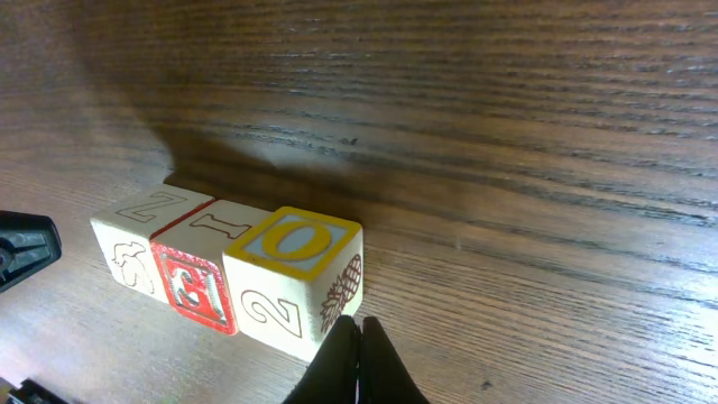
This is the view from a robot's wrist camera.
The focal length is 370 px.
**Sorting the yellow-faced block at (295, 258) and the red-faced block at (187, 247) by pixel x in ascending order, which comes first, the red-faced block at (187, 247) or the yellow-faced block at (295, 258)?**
the red-faced block

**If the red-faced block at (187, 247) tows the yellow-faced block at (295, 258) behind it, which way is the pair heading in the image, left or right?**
left

